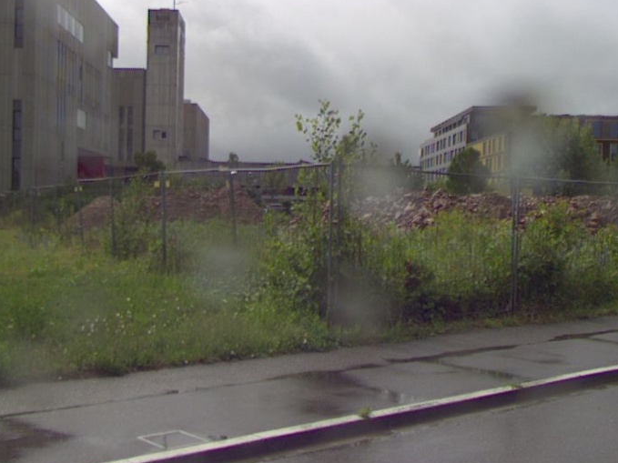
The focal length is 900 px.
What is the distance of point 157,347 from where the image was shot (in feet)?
28.2

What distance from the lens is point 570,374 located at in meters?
8.64

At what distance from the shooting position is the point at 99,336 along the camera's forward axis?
328 inches

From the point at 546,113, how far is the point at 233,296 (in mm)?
59974

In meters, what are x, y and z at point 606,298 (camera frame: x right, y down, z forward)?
(4.70, 1.02, 14.74)

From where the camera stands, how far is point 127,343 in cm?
831

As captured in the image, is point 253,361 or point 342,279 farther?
point 342,279

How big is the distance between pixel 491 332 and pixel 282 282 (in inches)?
103

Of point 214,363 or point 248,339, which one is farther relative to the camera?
point 248,339

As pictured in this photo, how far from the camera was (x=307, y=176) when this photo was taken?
1174 cm

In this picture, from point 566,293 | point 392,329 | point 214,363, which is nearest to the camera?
point 214,363

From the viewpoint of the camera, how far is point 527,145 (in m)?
68.7

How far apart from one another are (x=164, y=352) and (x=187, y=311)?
224 centimetres

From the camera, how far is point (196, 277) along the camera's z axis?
14.8 metres

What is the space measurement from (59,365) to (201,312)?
372 cm

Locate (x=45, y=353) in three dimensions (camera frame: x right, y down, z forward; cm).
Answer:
(-228, 101, 768)

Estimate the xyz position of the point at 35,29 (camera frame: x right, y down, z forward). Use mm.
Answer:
(-23275, -16572, 75405)

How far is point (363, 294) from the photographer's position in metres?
10.9

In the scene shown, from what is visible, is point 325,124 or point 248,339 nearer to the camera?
point 248,339

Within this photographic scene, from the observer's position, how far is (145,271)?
1495cm

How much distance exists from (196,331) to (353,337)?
1.89m

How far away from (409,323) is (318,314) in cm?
139

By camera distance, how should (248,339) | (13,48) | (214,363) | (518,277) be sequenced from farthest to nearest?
(13,48) > (518,277) > (248,339) > (214,363)
